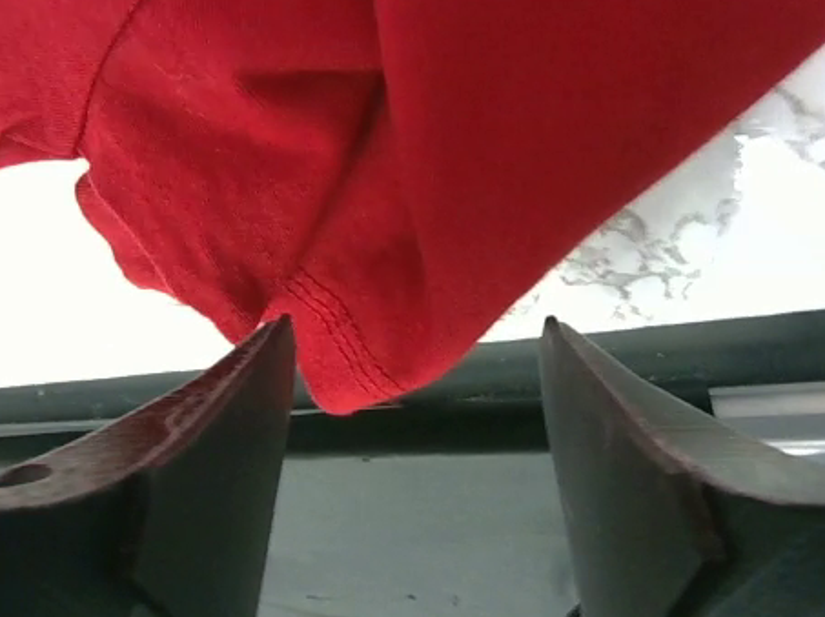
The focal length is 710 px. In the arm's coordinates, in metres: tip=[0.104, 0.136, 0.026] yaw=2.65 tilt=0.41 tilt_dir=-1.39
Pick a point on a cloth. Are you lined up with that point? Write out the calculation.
Cloth: pixel (361, 51)
Going straight down, the gripper lands at: (422, 320)
Error right in the picture ~ -0.013 m
Error up in the picture ~ 0.056 m
Picture right, in the arm's axes = (cos(yaw), sin(yaw)) = (cos(2.65), sin(2.65)) = (-0.882, 0.472)
Picture up, in the arm's axes = (-sin(yaw), cos(yaw)) = (-0.472, -0.882)
Move = error right * picture right + error up * picture up = -0.013 * (-0.882, 0.472) + 0.056 * (-0.472, -0.882) = (-0.015, -0.056) m
Target = tip + move = (0.104, 0.136) + (-0.015, -0.056) = (0.089, 0.080) m
Distance to move = sqrt((-0.015)**2 + (-0.056)**2) = 0.058 m
Lined up (within 0.02 m)? 0.058 >= 0.02, so no
